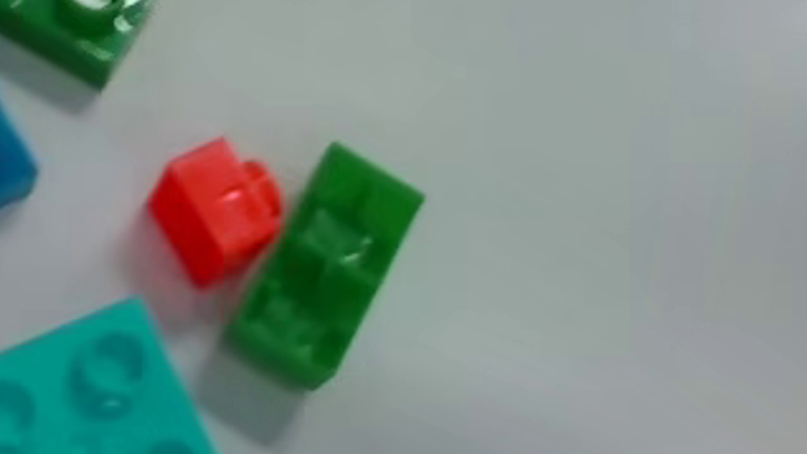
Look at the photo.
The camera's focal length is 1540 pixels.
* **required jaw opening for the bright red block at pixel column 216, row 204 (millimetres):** 17
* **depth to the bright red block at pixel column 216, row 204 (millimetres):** 208
